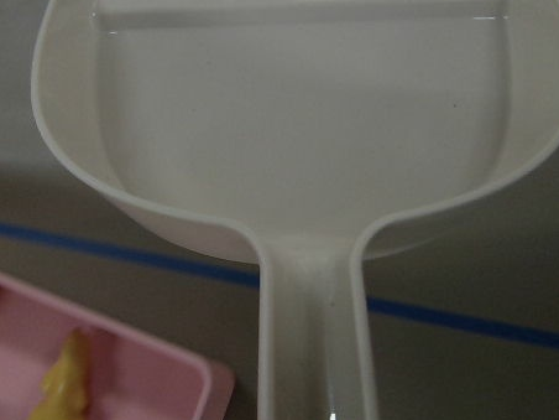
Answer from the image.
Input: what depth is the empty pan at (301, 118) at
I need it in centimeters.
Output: 23.8 centimetres
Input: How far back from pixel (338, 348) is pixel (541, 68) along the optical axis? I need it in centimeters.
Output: 6.0 centimetres
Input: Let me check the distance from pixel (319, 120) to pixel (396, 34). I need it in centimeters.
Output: 5.1 centimetres
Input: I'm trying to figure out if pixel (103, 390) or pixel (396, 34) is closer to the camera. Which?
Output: pixel (396, 34)
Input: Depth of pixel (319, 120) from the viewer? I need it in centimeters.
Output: 23.7 centimetres
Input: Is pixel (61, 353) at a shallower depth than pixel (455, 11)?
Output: no
